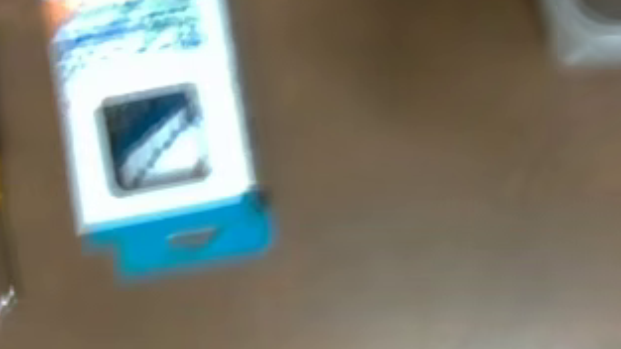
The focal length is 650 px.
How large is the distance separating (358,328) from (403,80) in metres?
0.117

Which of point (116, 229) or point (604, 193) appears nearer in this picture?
point (604, 193)

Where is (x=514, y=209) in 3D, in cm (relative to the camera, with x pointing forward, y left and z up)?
(28.2, -9.3, -1.6)

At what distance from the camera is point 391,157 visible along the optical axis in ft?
0.975

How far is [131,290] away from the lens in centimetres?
32.7

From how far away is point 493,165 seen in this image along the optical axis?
0.285 metres

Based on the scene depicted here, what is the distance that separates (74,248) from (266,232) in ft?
0.316

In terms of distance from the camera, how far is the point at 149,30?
0.302 meters

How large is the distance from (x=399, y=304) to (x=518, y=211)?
0.227 feet

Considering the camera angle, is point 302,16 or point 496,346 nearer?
point 496,346

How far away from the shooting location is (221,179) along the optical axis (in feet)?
0.962

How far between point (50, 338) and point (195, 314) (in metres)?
0.073

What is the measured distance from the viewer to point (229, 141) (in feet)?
0.962

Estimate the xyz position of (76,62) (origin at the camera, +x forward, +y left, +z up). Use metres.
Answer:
(0.309, 0.101, 0.050)

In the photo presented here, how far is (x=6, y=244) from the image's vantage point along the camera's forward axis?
343 mm

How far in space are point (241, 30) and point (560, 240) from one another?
7.05 inches

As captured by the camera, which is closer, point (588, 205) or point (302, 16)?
point (588, 205)

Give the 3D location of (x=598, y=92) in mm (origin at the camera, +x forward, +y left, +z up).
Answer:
(274, -130, 38)

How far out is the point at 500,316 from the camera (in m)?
0.282

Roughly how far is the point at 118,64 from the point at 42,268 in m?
0.109

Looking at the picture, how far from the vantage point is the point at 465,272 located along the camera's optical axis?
0.942 ft
